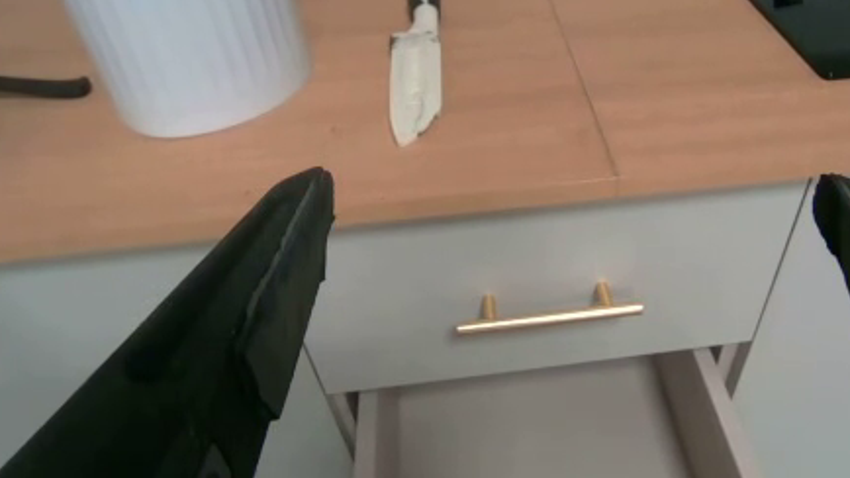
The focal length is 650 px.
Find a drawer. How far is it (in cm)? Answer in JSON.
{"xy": [584, 453], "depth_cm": 58.7}
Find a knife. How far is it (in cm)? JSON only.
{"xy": [414, 44], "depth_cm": 45.9}
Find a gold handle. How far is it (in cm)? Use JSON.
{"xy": [606, 308], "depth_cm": 43.1}
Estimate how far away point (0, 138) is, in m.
0.410
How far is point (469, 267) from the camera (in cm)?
40.9
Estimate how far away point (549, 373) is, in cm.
64.6
